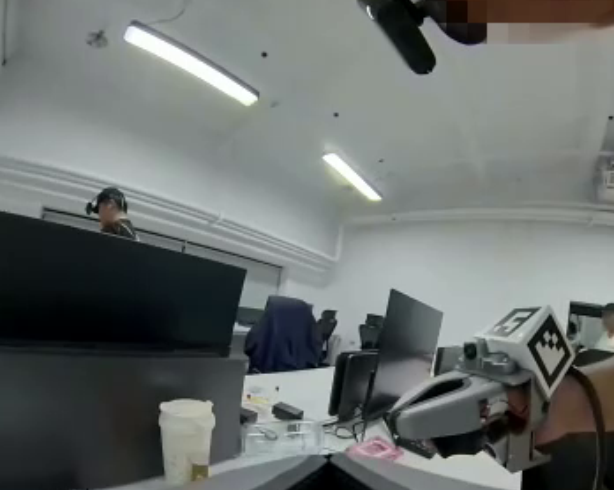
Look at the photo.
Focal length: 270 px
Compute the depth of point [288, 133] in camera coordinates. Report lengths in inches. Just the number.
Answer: 143.8
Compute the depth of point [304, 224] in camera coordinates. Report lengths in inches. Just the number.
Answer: 182.2
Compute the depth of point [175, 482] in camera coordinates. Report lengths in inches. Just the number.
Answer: 11.5
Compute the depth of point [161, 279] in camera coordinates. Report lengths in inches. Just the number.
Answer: 22.7
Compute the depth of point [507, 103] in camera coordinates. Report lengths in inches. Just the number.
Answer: 94.7
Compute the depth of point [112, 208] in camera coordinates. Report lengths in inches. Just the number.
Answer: 70.3
